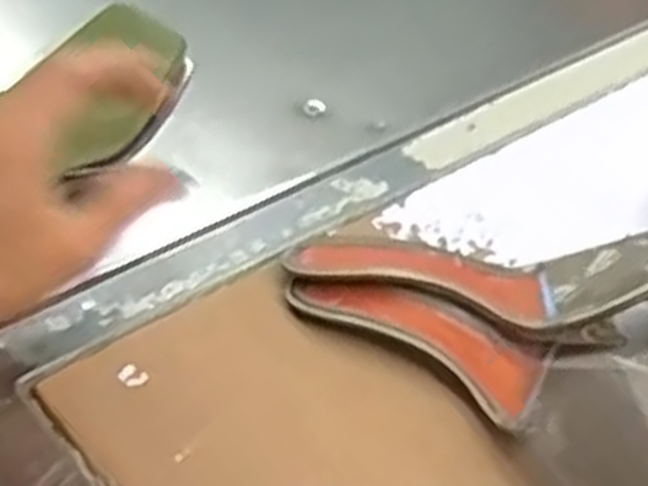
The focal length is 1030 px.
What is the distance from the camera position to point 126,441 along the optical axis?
522mm

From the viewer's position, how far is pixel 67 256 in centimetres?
43.0

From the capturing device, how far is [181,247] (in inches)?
24.94

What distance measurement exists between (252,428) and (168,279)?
121 millimetres

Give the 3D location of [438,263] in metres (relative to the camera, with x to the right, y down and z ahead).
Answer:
(0.069, 0.013, 0.621)

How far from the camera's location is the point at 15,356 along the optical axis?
1.844ft

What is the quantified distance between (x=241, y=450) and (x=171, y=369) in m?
0.067

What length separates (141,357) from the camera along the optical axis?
0.566 metres

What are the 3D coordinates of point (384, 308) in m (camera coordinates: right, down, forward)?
(0.035, 0.038, 0.587)

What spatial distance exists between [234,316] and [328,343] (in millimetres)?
57

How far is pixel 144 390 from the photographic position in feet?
1.796

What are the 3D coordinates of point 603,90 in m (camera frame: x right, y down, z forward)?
(0.211, -0.114, 0.784)

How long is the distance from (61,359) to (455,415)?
216 mm

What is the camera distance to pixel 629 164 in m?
0.735

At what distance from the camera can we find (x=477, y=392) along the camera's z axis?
1.800ft

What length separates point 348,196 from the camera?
0.679 m
